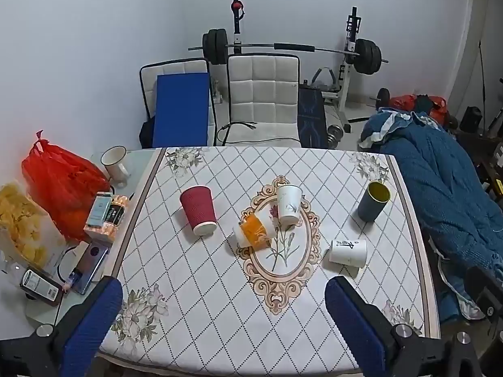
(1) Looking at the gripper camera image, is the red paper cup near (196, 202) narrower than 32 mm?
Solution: No
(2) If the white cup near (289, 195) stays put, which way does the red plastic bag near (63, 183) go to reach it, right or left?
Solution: Right
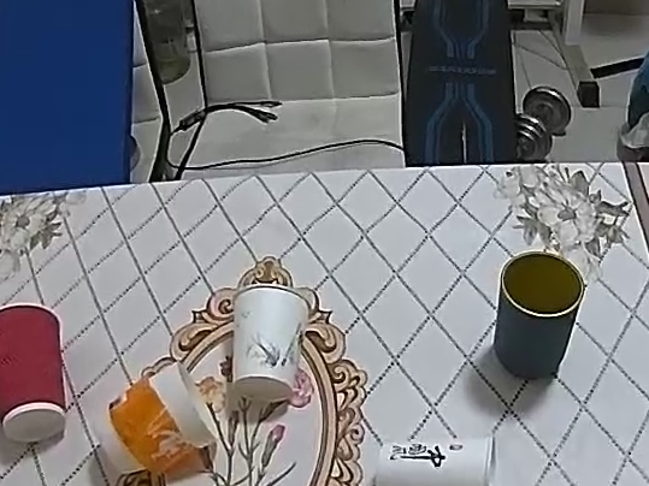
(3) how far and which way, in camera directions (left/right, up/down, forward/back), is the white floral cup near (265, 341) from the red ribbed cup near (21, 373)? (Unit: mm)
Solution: 222 mm right, then 31 mm up, then 26 mm forward
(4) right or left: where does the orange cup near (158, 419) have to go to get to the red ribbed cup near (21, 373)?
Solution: Left
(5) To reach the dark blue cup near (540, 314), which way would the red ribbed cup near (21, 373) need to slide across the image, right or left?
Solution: Right
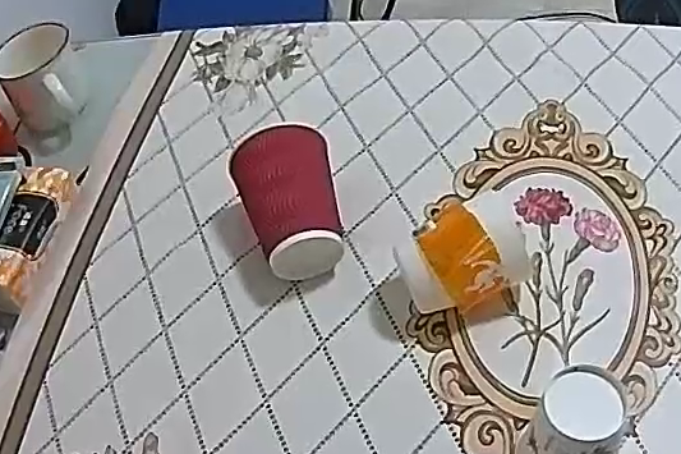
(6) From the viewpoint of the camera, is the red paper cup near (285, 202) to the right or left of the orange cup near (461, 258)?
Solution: Left
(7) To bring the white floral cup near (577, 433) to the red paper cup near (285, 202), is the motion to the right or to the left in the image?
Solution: Left
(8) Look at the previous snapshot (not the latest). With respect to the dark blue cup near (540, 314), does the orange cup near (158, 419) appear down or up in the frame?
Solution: Down
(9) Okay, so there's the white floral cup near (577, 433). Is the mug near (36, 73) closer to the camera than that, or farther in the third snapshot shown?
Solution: Farther
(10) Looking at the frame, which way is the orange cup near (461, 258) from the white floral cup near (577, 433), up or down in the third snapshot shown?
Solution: Up
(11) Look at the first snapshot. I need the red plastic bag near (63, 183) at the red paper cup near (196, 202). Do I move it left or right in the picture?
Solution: Right
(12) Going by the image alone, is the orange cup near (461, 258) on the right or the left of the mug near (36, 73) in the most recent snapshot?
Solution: Right
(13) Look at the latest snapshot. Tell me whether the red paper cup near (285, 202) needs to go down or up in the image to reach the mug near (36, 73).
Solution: Up
